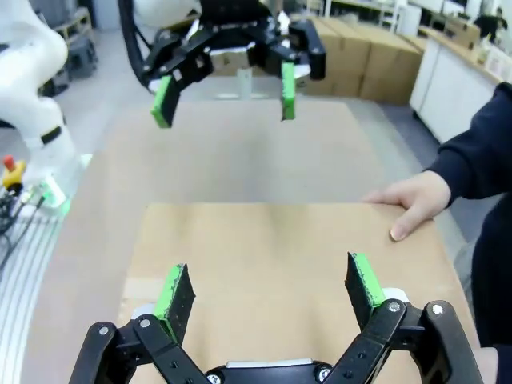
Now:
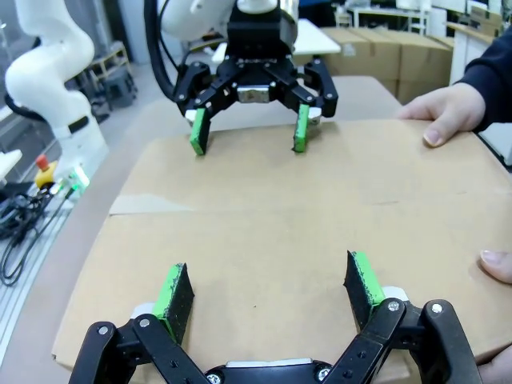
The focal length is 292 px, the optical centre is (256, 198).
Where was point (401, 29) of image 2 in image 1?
[372, 20]
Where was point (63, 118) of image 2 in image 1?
[36, 129]
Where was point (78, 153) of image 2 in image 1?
[50, 163]
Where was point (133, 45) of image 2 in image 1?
[97, 9]
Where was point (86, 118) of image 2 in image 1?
[58, 128]
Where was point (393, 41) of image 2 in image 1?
[363, 38]
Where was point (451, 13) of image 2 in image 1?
[426, 11]
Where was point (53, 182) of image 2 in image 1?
[21, 186]
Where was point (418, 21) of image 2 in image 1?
[390, 15]
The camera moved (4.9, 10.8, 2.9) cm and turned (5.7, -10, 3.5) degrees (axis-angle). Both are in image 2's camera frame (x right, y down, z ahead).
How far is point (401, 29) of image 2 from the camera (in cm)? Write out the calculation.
Match in image 1: (372, 20)
Lens distortion: too large to triangulate
Estimated depth ≈ 393.1 cm
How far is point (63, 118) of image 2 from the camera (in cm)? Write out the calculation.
Match in image 1: (36, 129)
Lens distortion: too large to triangulate
Estimated depth ≈ 52.3 cm
